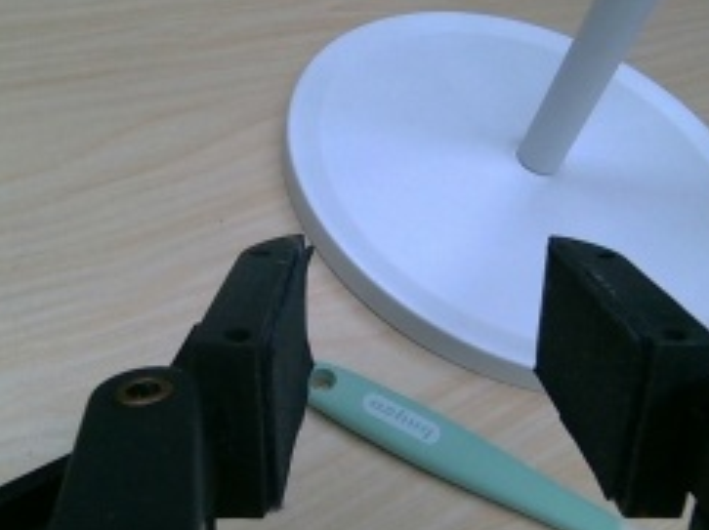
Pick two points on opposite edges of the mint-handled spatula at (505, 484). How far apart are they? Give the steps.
Real span ≈ 1.4 cm
Opposite edges: (496, 504), (518, 460)
Span in pixels = √((518 − 496)² + (504 − 460)²) = 49 px
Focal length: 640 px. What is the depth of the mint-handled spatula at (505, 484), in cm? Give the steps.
Distance from the camera = focal length × real span ÷ span in pixels = 640 × 1.4 ÷ 49 = 18.3 cm
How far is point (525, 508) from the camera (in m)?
0.184
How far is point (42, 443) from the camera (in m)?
0.170
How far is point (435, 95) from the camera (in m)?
0.278
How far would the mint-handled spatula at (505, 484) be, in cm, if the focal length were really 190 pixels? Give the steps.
Distance from the camera = focal length × real span ÷ span in pixels = 190 × 1.4 ÷ 49 = 5.4 cm
